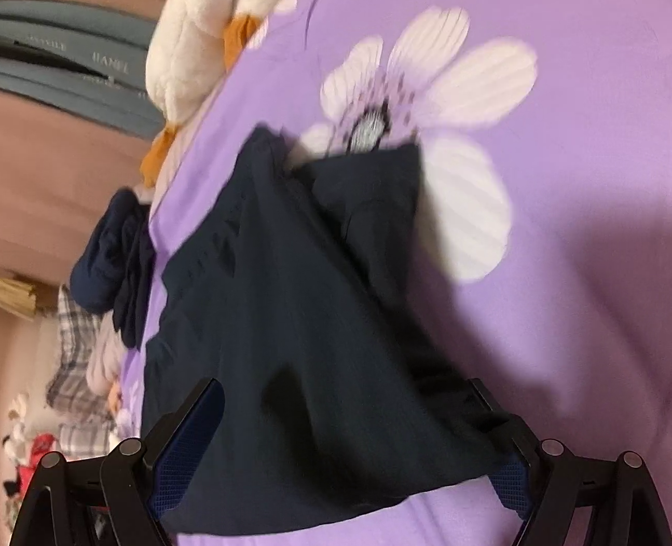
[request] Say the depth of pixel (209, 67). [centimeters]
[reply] The camera is 49.0 cm from pixel (209, 67).
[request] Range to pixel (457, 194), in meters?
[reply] Estimated at 0.141 m.
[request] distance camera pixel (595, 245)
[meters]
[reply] I'd say 0.087 m.
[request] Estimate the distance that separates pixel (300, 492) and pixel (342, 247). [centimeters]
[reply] About 11.3 cm, straight-line.
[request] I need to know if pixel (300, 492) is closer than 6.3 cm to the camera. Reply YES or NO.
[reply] NO
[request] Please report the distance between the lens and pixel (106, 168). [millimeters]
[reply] The depth is 1033 mm.
